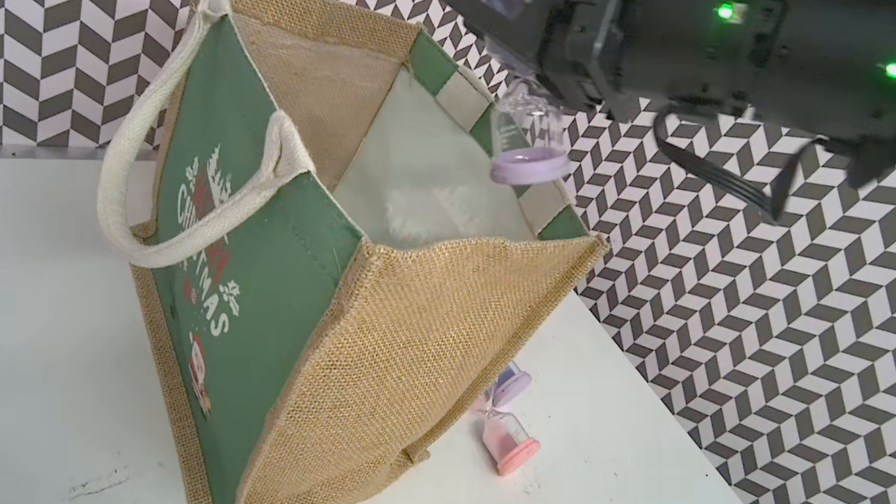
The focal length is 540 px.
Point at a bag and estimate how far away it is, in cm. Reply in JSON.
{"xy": [347, 277], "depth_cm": 21.3}
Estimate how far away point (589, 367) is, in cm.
63.9
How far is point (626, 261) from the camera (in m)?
0.740
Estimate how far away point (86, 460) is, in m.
0.325
